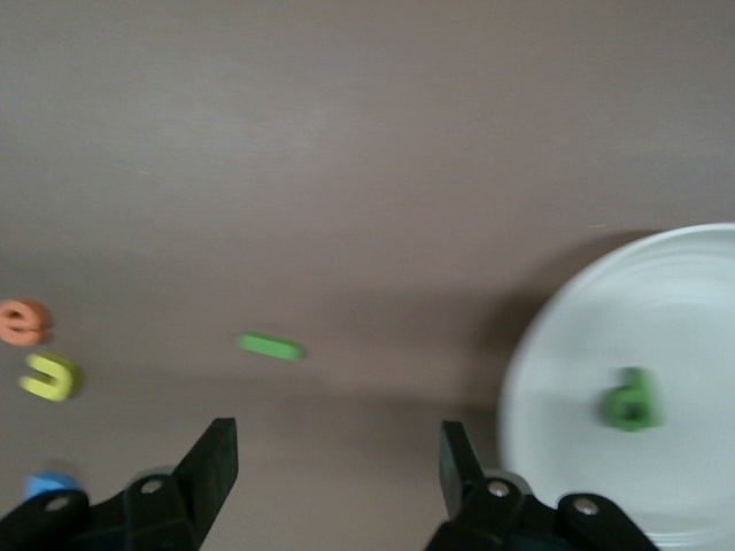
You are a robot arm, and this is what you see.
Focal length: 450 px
In the wrist view, the vertical jog that puts the tool tip in line with the beige plate at <689, 323> is 3 cm up.
Relative to my fingers, the beige plate at <689, 323> is on my right.
Depth-wise, along the approach, the beige plate at <689, 323> lies in front of the fingers by 7 cm.
